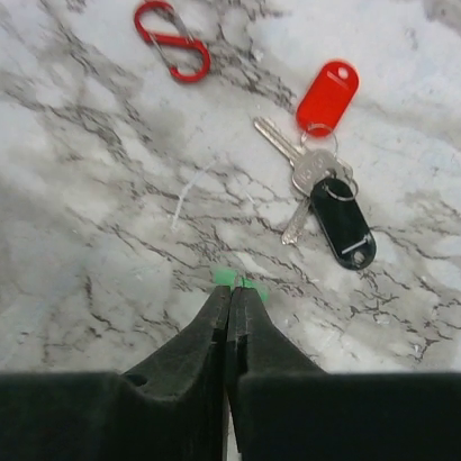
The green-headed key @ (x=224, y=276) is where the red tag @ (x=327, y=97) has to end up. Which way does it move, left or right?

left

The black tag @ (x=342, y=231) stays where it is. Does the green-headed key @ (x=224, y=276) need to be moved left or right to reach it?

right

Which way in the image, up or down, should the robot move the red tag @ (x=327, y=97) to put it at the green-headed key @ (x=224, y=276)?

down

